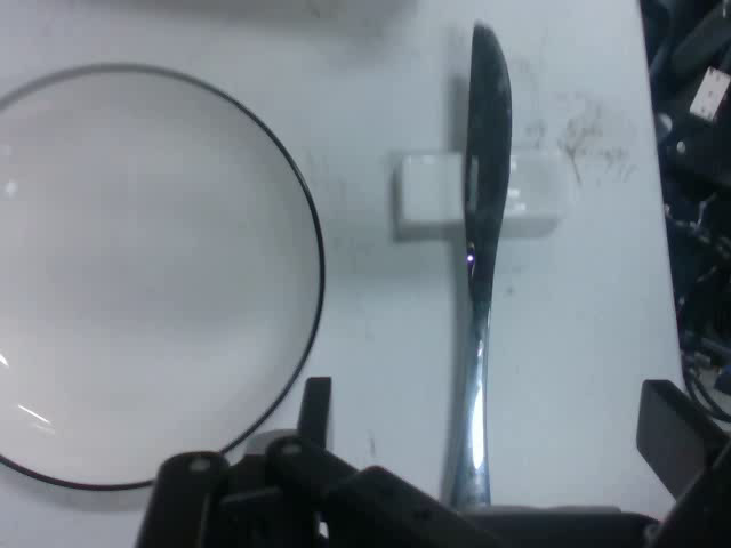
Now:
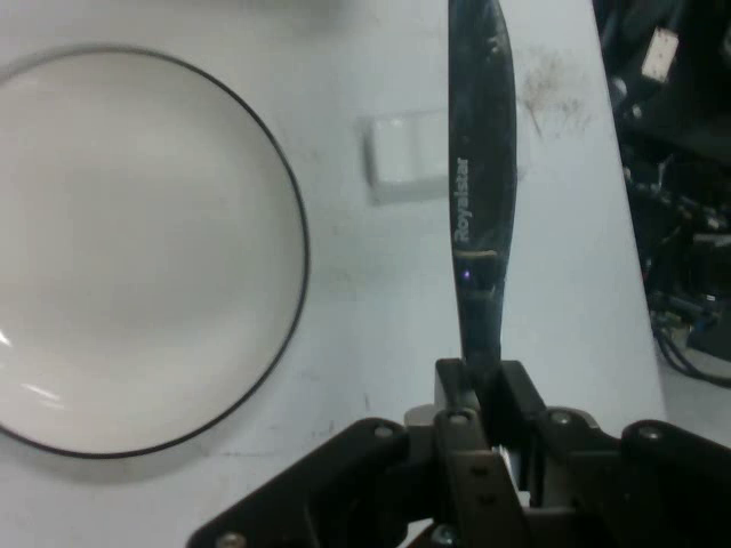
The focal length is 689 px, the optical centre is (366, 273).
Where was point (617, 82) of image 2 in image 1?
[663, 118]
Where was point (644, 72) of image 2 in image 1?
[692, 110]
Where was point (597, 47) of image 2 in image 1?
[647, 93]
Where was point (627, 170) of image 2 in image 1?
[667, 207]
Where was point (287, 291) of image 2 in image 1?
[300, 328]
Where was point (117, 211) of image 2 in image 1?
[130, 232]
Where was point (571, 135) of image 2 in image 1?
[613, 184]
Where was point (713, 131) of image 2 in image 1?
out of view
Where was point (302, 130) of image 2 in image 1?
[328, 160]
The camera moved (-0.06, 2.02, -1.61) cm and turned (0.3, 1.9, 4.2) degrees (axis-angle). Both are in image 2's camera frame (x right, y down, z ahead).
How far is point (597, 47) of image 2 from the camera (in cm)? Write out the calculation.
In image 1: (647, 93)
Lens distortion: small
With the camera's turn undone = (647, 93) rotated by (-0.3, -1.9, -4.2) degrees = (607, 80)
Disparity in y = 80 - 47 = 33 px
Pixels from centre = 80 - 273 = -193 px
Depth = (focal length * move down - pixels from centre * move ahead) / disparity = (689 * 2.02 - (-193) * (-1.61)) / 33 = (1391.78 - 310.73) / 33 = 1081.05 / 33 = 32.8 cm
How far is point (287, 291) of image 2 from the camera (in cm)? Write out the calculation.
In image 1: (300, 328)
Lens distortion: small
With the camera's turn undone = (300, 328) rotated by (-0.3, -1.9, -4.2) degrees = (281, 337)
Disparity in y = 337 - 291 = 46 px
Pixels from centre = 337 - 273 = 64 px
Depth = (focal length * move down - pixels from centre * move ahead) / disparity = (689 * 2.02 - 64 * (-1.61)) / 46 = (1391.78 - (-103.04)) / 46 = 1494.82 / 46 = 32.5 cm
